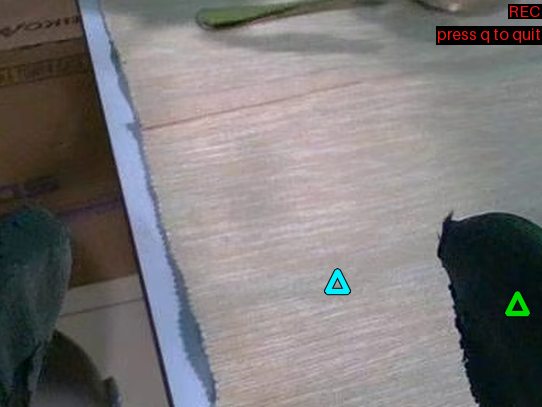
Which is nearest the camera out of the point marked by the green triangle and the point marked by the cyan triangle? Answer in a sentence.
The point marked by the green triangle is closer.
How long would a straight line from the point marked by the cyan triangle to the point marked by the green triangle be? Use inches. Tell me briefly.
Around 6.0 in.
